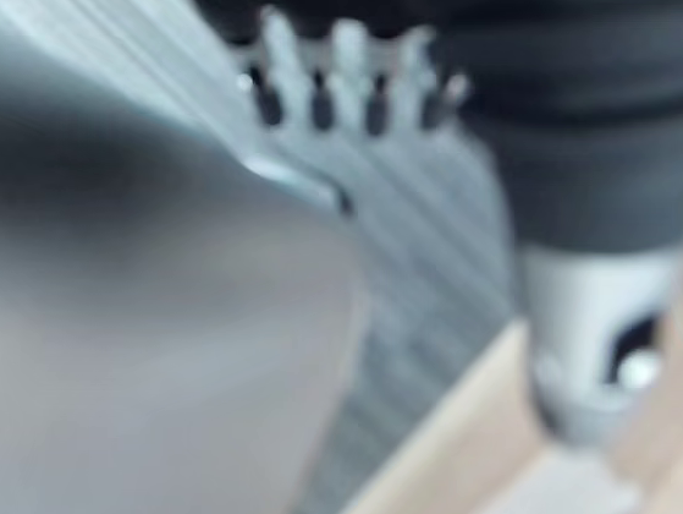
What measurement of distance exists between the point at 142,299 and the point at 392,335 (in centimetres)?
67.7

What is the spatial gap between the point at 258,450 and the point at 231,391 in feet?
0.09

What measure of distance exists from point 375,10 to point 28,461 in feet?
0.44

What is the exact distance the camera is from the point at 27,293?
74 millimetres

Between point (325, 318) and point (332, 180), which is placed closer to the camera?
point (325, 318)

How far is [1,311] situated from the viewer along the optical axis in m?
0.07

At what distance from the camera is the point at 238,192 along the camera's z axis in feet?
0.39

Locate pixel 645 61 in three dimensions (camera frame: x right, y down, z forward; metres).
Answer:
(0.067, -0.043, 0.081)

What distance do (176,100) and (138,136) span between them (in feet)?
2.03

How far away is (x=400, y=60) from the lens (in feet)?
0.43

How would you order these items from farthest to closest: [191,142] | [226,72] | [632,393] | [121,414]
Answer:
1. [226,72]
2. [632,393]
3. [191,142]
4. [121,414]

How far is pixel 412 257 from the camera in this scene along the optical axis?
0.71 metres

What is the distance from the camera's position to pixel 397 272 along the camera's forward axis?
2.338ft

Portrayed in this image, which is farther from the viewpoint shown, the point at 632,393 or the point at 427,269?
the point at 427,269

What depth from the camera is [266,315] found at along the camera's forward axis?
11.5 centimetres

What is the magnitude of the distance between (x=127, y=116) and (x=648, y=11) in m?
0.12

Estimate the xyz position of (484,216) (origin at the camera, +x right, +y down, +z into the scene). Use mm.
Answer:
(269, -77, 705)

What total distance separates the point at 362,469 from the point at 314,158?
2.062ft

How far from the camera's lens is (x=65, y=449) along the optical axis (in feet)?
0.26

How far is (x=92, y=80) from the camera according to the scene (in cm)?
11.0

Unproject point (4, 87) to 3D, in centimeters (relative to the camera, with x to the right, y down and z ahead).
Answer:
(-7.2, -3.6, 8.8)

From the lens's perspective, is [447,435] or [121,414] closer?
[121,414]

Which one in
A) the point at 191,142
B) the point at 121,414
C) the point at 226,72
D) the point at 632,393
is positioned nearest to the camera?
the point at 121,414
